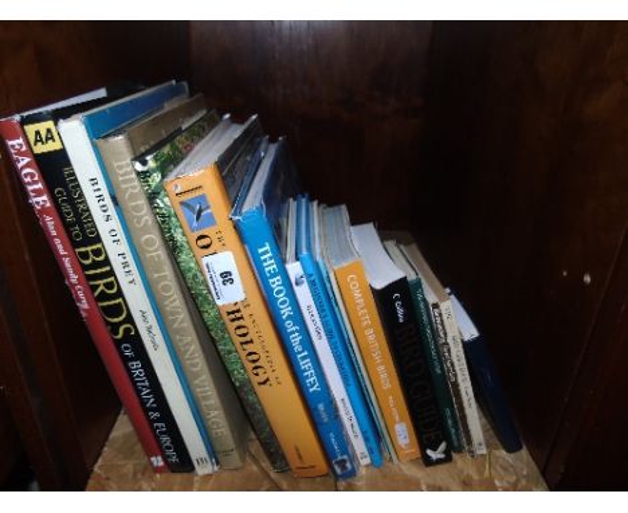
Is the dark blue book seen at [486, 380] less than 24 cm out from the lens?
Options: Yes | No
No
Is the yellow book seen at [242, 285] less than 100 cm out from the lens?
Options: No | Yes
Yes
Is the hardcover book seen at [128, 257] less than 80 cm out from the lens?
Options: Yes | No
Yes
Is the green book seen at [192, 273] less than 24 cm out from the lens?
Options: No | Yes
No
Is the black book seen at [102, 273] less than 20 cm out from the lens?
Options: No | Yes
No
Is pixel [545, 203] less than 70 cm out from the lens?
Options: Yes | No
Yes
For this image, determine the depth of pixel [201, 222].
Options: 63.3 cm | 42.5 cm | 28.5 cm | 94.3 cm
42.5 cm
Find the distance between the green book seen at [192, 273] and the hardcover book seen at [128, 257].
Options: 4.8 cm | 2.6 cm
4.8 cm
